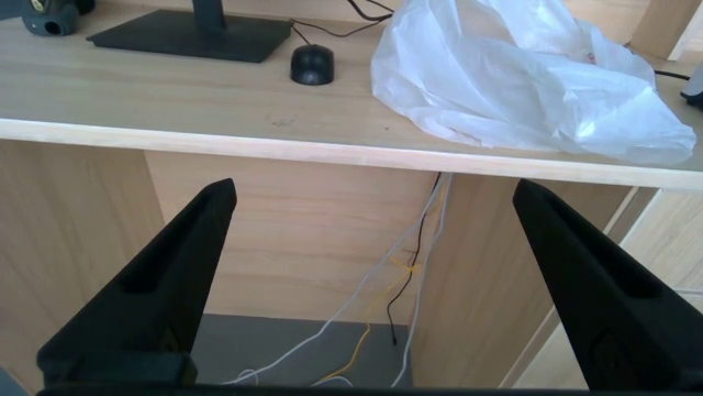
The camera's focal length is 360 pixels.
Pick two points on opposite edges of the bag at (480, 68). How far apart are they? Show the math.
Real size ≈ 23.8 cm
Edge pixels: (372, 56), (656, 88)
Size in pixels = √((656 - 372)² + (88 - 56)²) = 286 px
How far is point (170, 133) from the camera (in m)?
0.302
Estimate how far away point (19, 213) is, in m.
0.556
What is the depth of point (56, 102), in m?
0.334
